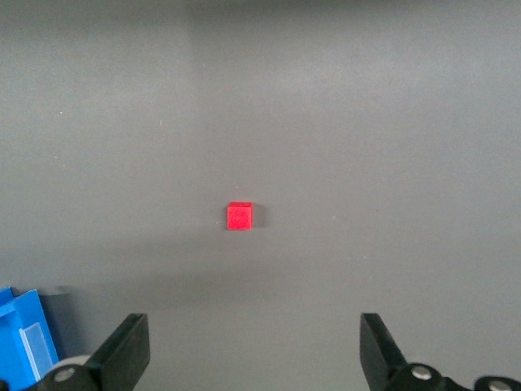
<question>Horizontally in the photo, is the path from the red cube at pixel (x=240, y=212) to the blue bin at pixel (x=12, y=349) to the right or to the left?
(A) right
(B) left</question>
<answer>B</answer>
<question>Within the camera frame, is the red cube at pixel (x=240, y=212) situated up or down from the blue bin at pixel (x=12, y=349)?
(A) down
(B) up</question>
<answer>B</answer>
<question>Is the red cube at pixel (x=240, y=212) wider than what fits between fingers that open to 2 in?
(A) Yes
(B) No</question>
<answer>B</answer>
